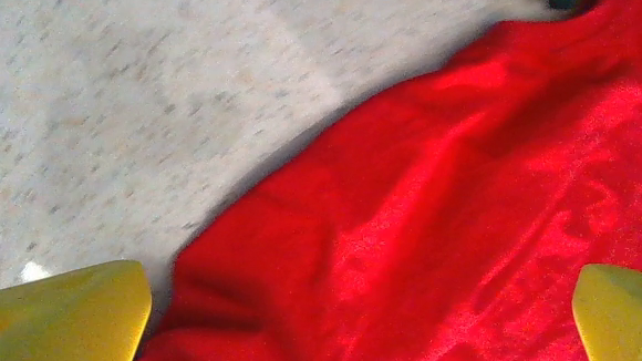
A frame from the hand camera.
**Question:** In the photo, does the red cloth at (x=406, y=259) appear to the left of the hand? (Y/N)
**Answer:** N

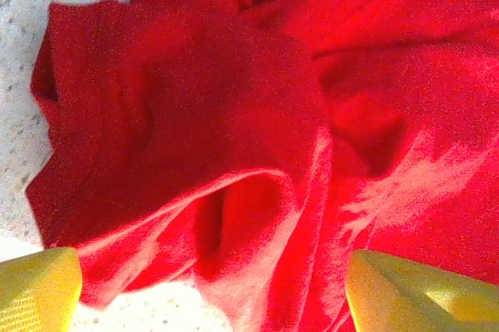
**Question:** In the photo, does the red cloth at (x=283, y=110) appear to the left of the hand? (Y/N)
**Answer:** N

